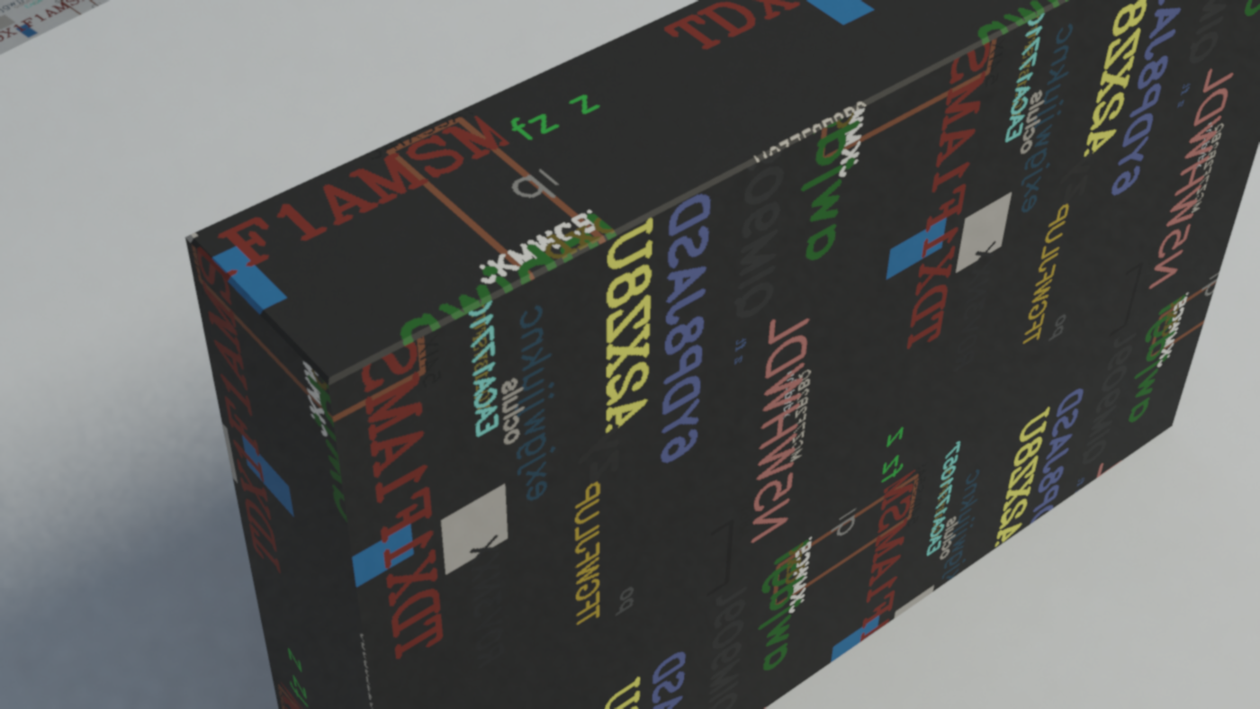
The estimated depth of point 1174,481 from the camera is 578 millimeters.
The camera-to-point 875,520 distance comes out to 495 millimeters.
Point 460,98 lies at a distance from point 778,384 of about 316 millimeters.
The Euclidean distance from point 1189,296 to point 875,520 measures 122 millimeters.
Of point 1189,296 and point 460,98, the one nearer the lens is point 1189,296.
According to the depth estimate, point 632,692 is 462 millimeters from the camera.
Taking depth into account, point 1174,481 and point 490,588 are 265 millimeters apart.
